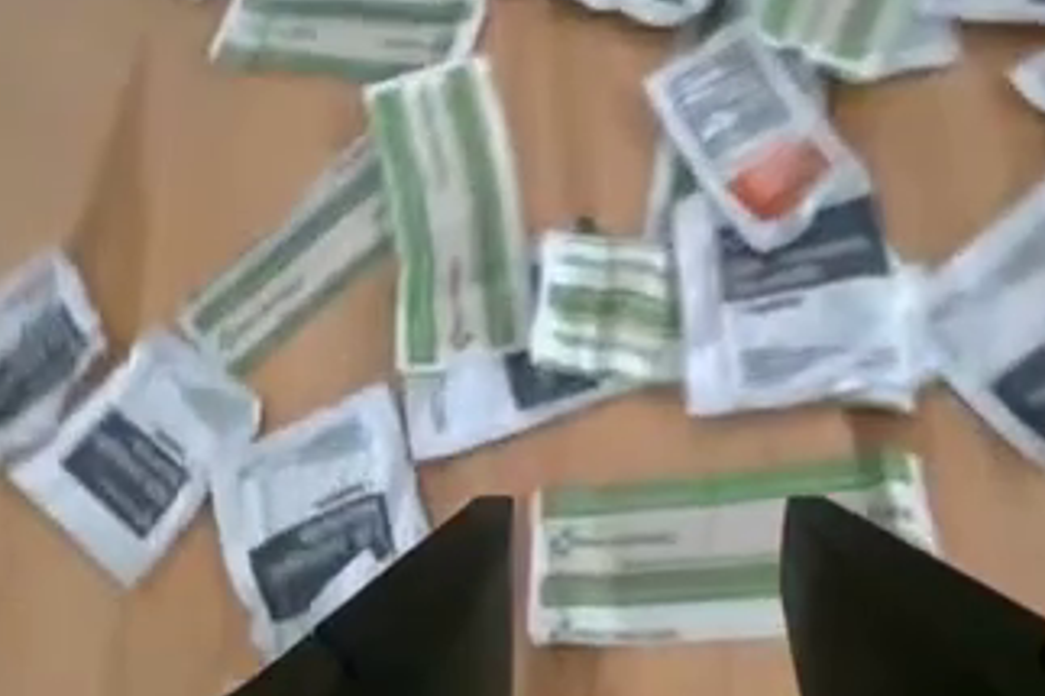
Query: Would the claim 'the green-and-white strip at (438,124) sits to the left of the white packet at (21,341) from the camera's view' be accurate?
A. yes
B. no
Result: B
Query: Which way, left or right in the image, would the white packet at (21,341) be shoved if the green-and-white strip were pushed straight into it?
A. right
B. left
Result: B
